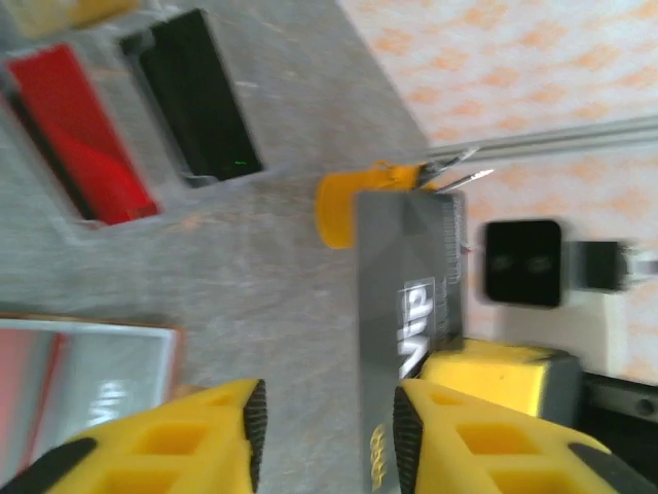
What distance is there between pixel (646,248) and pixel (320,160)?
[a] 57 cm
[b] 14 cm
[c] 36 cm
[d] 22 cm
a

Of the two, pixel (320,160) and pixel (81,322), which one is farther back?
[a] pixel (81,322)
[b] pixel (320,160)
b

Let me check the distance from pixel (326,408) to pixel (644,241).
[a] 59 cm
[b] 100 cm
a

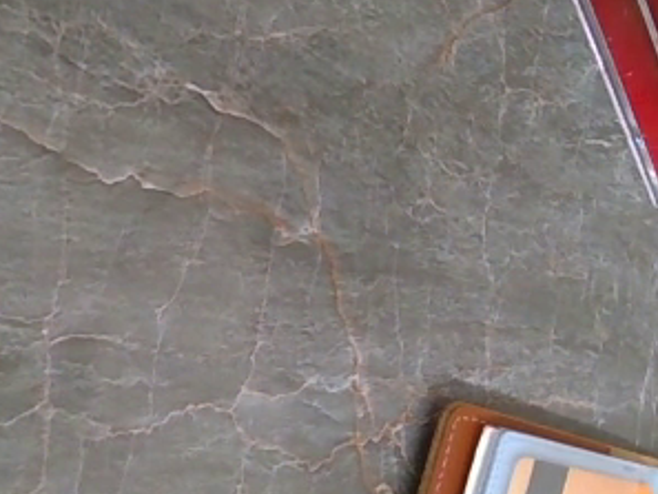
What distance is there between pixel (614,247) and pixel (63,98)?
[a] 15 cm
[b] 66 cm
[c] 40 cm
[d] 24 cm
a

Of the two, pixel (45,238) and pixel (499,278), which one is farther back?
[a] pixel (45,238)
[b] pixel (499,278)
b

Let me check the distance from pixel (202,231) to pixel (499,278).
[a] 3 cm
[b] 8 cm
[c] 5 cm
b

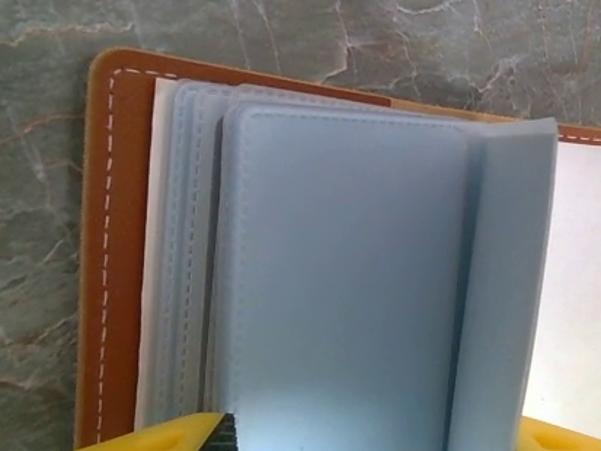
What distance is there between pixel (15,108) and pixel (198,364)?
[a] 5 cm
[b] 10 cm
a

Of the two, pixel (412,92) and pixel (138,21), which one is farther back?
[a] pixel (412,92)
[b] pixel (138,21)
a

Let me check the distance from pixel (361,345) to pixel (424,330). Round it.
1 cm

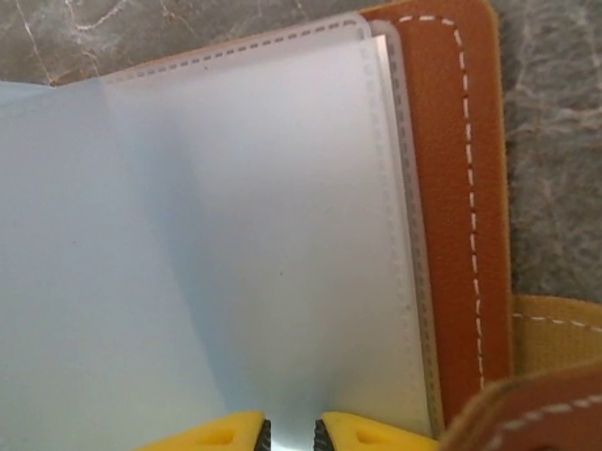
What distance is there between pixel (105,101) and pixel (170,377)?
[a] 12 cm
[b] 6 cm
b

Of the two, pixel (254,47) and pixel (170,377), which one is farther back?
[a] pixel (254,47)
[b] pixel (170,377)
b

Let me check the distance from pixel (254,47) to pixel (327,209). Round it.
3 cm

